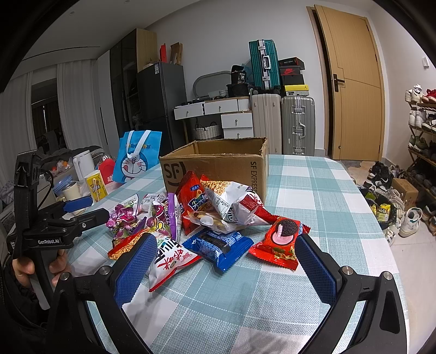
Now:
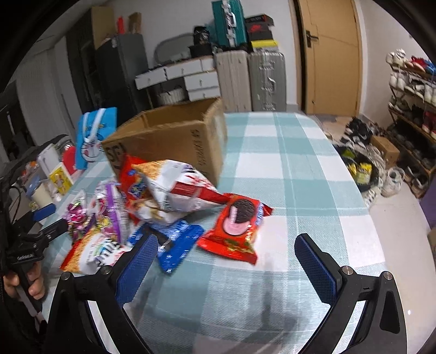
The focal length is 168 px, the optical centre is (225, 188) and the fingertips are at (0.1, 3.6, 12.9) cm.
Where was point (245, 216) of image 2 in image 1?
[290, 231]
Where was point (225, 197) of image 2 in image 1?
[273, 218]
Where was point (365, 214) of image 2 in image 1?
[381, 238]
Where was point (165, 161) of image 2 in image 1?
[229, 182]
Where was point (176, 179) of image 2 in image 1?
[240, 196]
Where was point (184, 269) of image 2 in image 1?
[235, 272]
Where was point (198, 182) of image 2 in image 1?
[256, 201]
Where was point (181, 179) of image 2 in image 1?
[245, 196]
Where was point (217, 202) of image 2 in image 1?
[266, 221]
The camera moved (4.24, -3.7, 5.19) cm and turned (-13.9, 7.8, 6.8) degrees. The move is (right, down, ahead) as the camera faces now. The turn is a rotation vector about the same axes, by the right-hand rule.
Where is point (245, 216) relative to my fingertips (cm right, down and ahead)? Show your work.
Same point in image 1: (290, 231)
Lens distortion: too large to triangulate
Estimated depth ≈ 19.8 cm
Right of the camera = (x − centre x) × depth ÷ focal length = (245 − 225) × 19.8 ÷ 168 = 2.4 cm
Down from the camera = (y − centre y) × depth ÷ focal length = (216 − 188) × 19.8 ÷ 168 = 3.3 cm
Offset = (right, down, depth) − fingertips = (2.4, 3.3, 19.8) − (0.1, 3.6, 12.9) = (2.3, -0.3, 6.9) cm
Is that point where the fingertips would close? no
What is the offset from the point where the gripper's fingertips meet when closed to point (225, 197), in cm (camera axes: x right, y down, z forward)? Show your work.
Same point in image 1: (273, 218)
Lens distortion: small
With the camera's turn undone = (273, 218) rotated by (13.9, -7.8, -6.8) degrees = (249, 172)
Disparity in y = 172 − 197 = -25 px
Pixels from centre = 172 − 188 = -16 px
Depth = (focal length × move down − pixels from centre × move ahead) ÷ disparity = (168 × (-3.7) − (-16) × 5.19) ÷ (-25) = (-621.6 − (-83.04)) ÷ (-25) = -538.56 ÷ (-25) = 21.5 cm
Right of the camera ≈ -0.1 cm
Down from the camera ≈ 1.3 cm
Offset = (right, down, depth) − fingertips = (-0.1, 1.3, 21.5) − (0.1, 3.6, 12.9) = (-0.2, -2.3, 8.6) cm
Is that point where the fingertips would close? no
